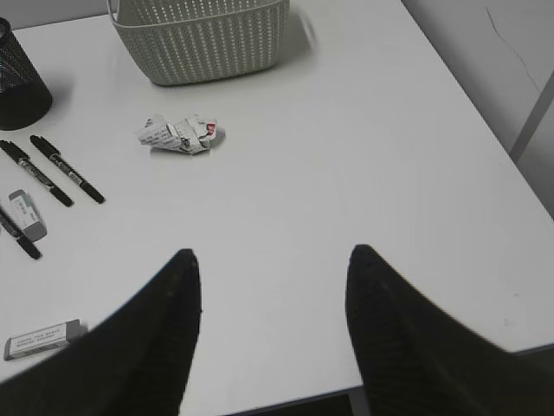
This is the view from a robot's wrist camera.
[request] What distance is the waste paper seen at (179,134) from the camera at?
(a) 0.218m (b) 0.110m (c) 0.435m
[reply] c
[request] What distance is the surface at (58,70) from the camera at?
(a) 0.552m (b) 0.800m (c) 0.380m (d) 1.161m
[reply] a
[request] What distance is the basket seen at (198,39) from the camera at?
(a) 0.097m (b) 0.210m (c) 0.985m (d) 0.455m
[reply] d
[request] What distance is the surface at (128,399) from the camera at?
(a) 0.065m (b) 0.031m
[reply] a
